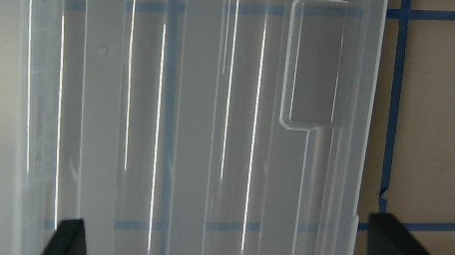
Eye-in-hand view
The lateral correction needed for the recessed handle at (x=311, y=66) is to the right.
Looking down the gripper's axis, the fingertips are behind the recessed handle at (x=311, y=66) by 328 millimeters.
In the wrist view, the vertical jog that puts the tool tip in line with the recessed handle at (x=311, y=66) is 15 millimeters up.
